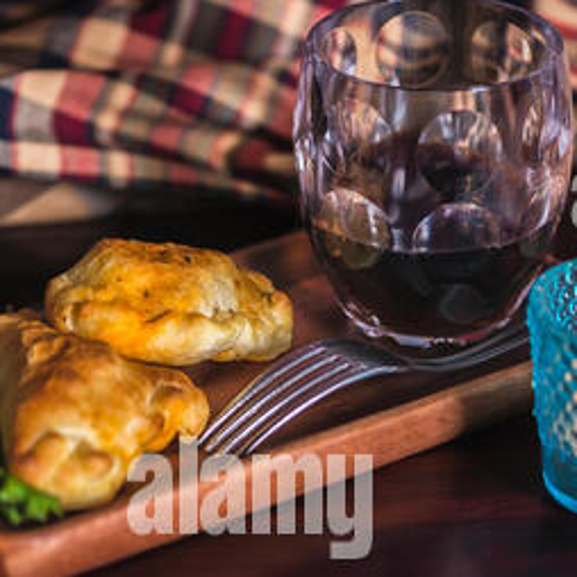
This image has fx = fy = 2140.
Check the length of the golden baked empanada at x=171, y=305. Reply in plain English. 8.1 cm or so.
How much distance separates the camera from the golden baked empanada at x=171, y=305? Reply in plain English. It's 70.5 cm away.
In this picture, how far from the camera is the metal fork? Reply in plain English. Maybe 72.1 cm.
